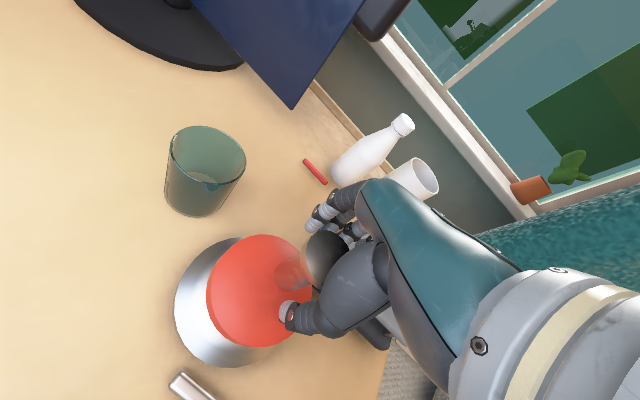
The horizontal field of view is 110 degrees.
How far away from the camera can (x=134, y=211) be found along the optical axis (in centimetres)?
22.8

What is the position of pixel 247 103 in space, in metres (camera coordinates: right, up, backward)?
(-0.124, 0.165, -0.386)

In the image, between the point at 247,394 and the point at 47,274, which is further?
the point at 247,394

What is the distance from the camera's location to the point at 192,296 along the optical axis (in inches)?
7.98

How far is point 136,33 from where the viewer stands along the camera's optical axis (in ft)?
1.00

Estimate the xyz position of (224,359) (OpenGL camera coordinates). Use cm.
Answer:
(-8.4, -14.0, -20.0)

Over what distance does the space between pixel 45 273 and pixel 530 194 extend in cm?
127.4

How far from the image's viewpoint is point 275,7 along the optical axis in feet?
0.93

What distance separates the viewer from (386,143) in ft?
1.15

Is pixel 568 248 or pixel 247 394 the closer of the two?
pixel 247 394

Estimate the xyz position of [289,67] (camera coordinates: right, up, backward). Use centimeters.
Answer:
(-4.3, 18.7, -31.9)

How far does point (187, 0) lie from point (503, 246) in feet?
2.37

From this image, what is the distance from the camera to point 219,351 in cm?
19.8

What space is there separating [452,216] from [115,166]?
50.62 inches

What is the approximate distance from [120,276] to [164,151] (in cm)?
14.4

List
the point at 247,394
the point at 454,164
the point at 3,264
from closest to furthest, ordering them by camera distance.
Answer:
the point at 3,264, the point at 247,394, the point at 454,164

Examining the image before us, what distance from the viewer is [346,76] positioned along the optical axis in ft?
3.35

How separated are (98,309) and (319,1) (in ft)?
1.22

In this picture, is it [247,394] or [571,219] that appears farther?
[571,219]

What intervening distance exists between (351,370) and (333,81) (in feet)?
3.59

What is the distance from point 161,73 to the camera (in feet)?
1.04

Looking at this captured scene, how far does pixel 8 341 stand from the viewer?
0.15 m

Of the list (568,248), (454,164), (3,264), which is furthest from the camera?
(454,164)
